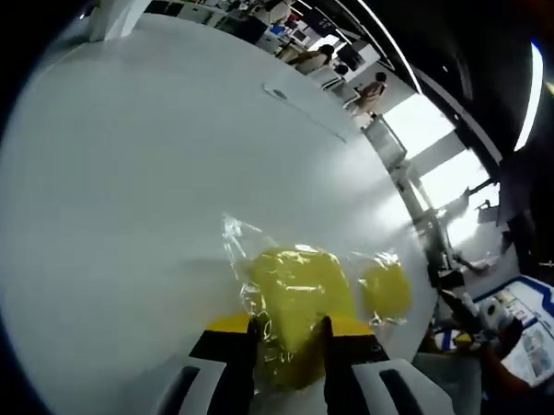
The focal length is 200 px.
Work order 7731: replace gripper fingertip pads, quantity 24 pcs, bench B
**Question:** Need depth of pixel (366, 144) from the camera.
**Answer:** 792 mm.

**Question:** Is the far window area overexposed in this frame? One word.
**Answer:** Yes

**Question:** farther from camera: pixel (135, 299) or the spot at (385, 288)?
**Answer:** The spot at (385, 288).

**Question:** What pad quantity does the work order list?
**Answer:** 24 pcs

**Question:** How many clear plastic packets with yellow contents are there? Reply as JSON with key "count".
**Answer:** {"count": 2}

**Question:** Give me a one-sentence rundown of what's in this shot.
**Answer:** A fisheye wrist view of a gripper at a clear bag with something yellow inside on a white table, with a second such bag beside it and people in an office-like room behind.

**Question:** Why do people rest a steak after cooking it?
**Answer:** Resting helps the meat hold on to its juices when it's cut.

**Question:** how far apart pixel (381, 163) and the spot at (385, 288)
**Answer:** 768 mm.

